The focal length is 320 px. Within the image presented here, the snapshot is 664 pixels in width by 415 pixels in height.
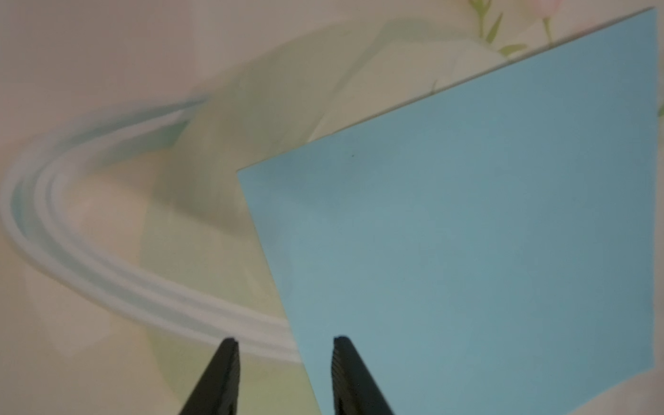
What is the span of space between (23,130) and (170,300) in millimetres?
72

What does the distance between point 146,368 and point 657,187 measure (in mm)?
249

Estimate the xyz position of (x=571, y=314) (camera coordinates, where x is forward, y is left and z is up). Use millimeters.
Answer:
(187, -121, -50)

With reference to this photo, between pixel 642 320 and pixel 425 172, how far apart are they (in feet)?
0.544

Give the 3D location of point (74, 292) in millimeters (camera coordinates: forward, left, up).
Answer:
(105, 92, -29)

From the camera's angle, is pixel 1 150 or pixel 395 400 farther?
pixel 395 400

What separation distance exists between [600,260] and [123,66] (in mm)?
228

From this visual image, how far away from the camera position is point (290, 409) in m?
0.149

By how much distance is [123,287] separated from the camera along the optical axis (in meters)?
0.110

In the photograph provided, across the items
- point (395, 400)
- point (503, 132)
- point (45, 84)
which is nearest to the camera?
point (45, 84)

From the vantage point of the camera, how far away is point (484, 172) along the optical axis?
0.145 meters

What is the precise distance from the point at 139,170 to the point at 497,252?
15.5 centimetres

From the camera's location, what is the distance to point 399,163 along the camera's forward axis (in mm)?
131

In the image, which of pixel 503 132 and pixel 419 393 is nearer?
pixel 503 132

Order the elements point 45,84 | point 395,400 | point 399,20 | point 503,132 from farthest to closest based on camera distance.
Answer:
point 395,400 → point 503,132 → point 399,20 → point 45,84

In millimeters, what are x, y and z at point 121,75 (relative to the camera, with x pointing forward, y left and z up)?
(90, 67, 39)

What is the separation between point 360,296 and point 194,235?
7.4 centimetres

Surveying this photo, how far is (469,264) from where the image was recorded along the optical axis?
157 mm

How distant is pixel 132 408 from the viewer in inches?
4.94

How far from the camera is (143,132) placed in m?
0.097

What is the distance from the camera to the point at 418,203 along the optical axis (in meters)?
0.139

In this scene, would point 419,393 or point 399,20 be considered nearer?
point 399,20

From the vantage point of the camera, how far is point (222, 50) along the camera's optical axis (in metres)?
0.098
